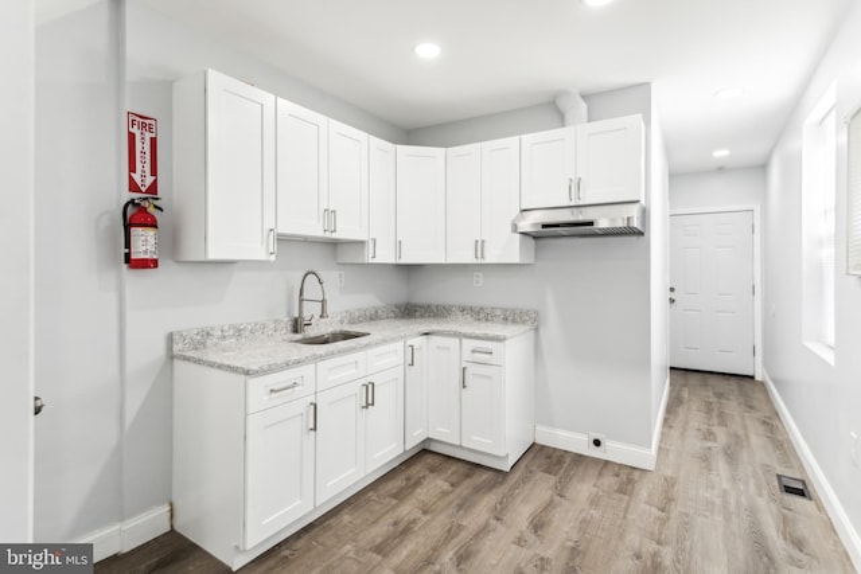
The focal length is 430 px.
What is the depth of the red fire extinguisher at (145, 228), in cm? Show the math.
Edges: (142, 197), (142, 269)
True size ≈ 34.3 cm
Size in the image = 269 - 197 = 72 px
Depth = focal length * true size / size in the image = 430 * 34.3 / 72 = 204.8 cm
